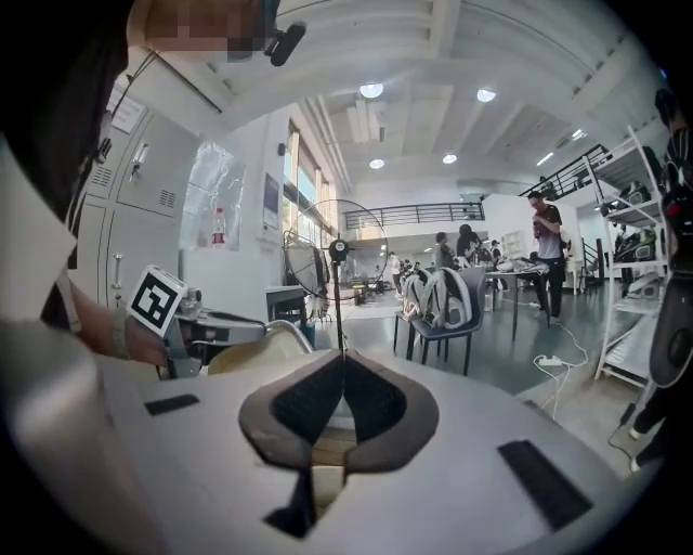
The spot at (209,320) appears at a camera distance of 0.180 m.
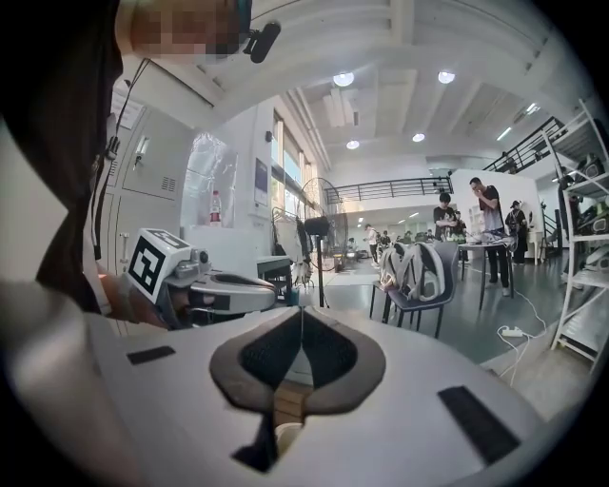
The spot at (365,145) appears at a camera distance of 4.998 m.
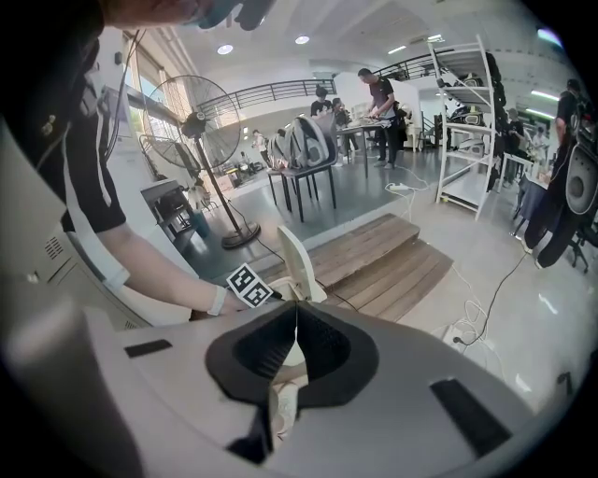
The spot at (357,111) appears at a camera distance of 3.725 m.
